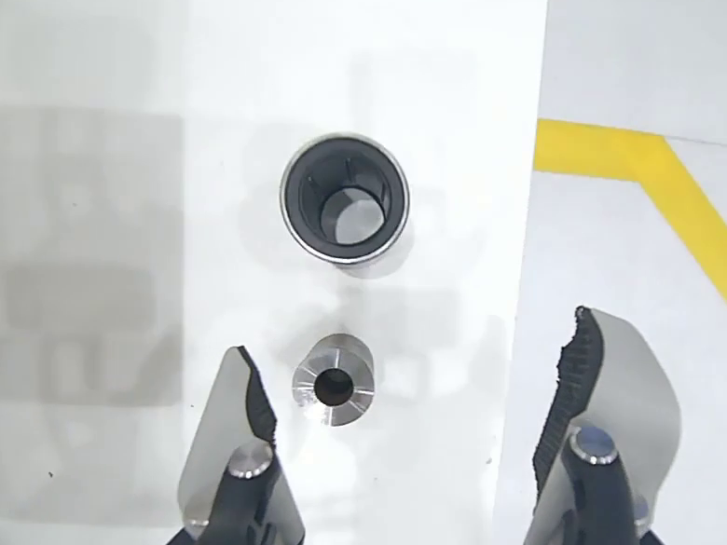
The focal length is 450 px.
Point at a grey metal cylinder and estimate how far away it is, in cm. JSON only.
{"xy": [333, 385], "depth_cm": 21.2}
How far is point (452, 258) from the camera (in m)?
0.253
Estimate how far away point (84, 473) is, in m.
0.250
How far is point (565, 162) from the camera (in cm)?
84.3
